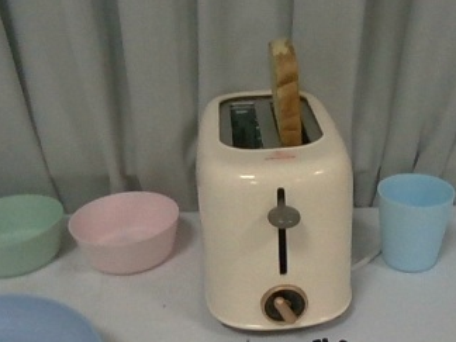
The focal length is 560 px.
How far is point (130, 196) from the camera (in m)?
0.67
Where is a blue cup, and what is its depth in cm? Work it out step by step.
Pixel: (417, 251)
Opposite edges: (415, 173), (415, 270)
Size in pixels = 270 - 173 = 97 px
Real size: about 10.5 cm
Depth = focal length * real size / size in pixels = 560 * 10.5 / 97 = 60.6 cm
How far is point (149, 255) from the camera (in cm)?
59.0
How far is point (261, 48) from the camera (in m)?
0.59
